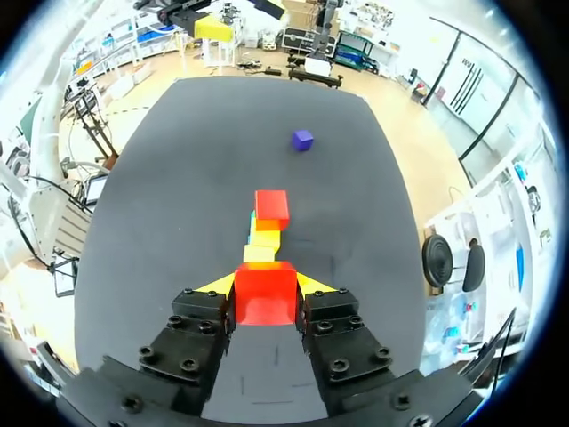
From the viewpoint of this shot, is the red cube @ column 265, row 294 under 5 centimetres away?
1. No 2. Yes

1

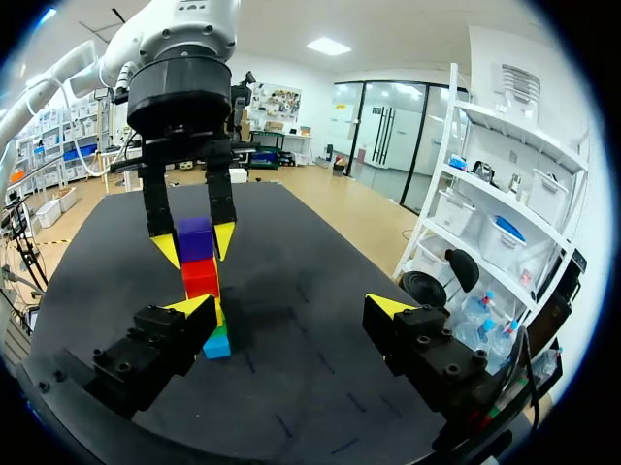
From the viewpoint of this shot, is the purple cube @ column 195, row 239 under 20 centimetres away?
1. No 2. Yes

2

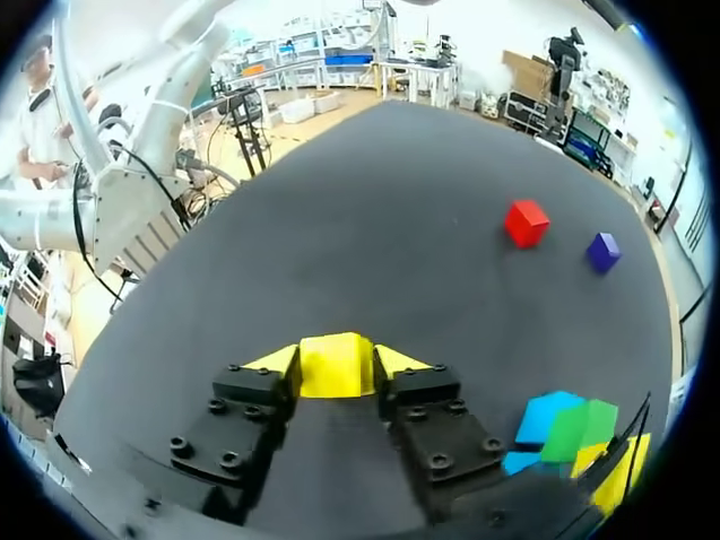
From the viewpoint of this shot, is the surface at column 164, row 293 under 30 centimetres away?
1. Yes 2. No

1

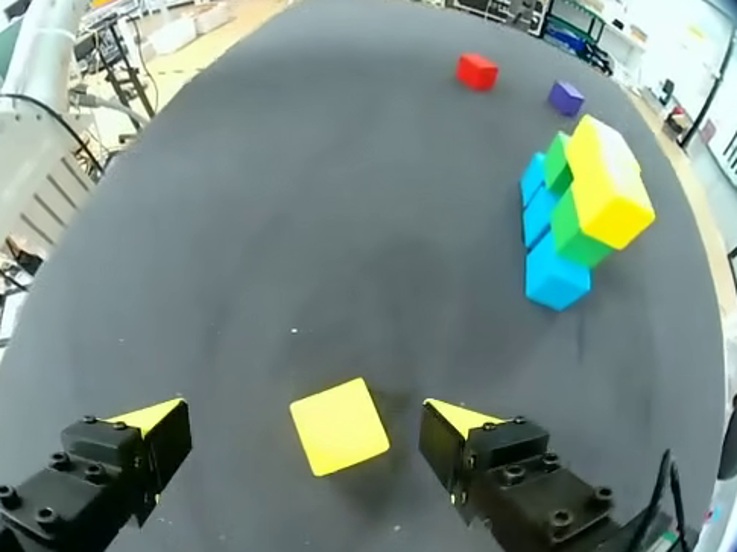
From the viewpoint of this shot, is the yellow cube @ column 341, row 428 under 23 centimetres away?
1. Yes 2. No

1

